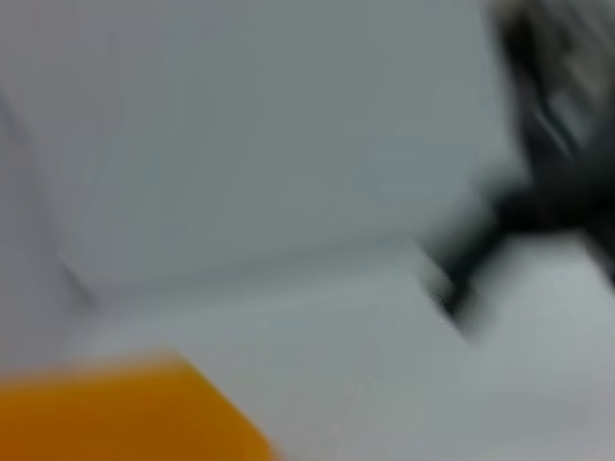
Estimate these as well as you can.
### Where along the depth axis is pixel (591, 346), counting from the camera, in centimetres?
around 68 cm

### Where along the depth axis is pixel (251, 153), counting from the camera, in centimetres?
around 82 cm

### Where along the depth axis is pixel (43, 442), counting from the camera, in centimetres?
around 55 cm

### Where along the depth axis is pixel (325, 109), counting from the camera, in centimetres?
around 80 cm

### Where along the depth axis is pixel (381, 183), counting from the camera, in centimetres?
around 83 cm

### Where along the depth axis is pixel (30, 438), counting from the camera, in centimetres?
around 55 cm

